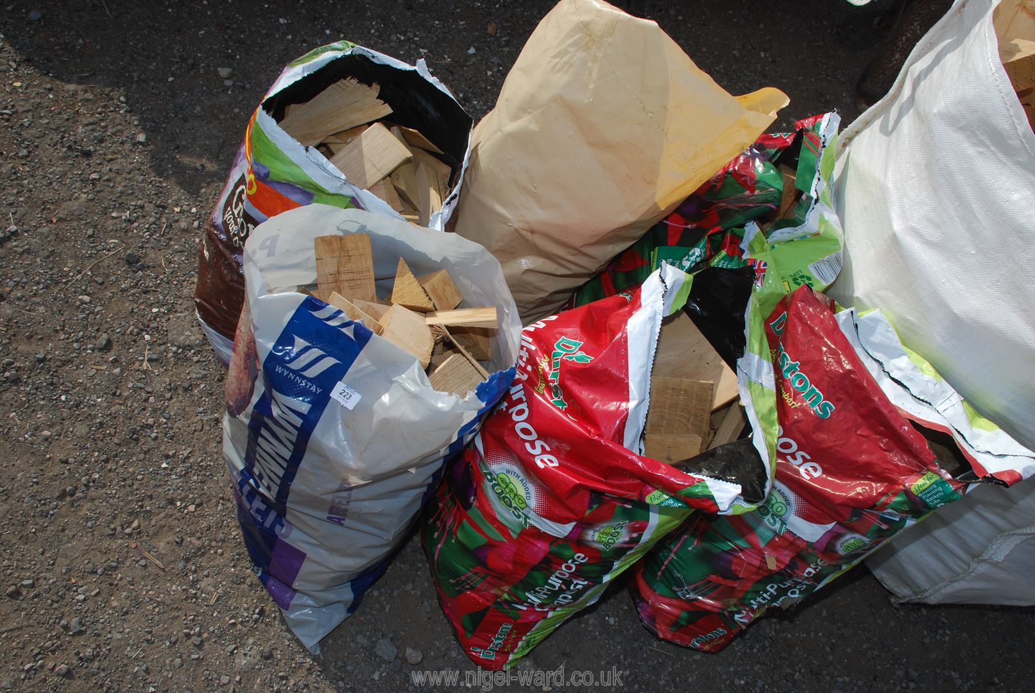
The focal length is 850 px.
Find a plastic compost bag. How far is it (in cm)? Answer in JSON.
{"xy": [342, 412], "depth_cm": 104.0}
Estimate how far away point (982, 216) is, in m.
1.083
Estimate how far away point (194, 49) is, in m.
1.725
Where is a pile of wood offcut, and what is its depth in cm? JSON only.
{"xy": [408, 312], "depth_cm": 111.3}
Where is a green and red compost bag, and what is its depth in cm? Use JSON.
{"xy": [560, 479], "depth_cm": 106.6}
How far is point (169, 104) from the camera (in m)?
1.677
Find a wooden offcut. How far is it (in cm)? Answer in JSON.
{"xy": [334, 111], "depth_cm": 133.4}
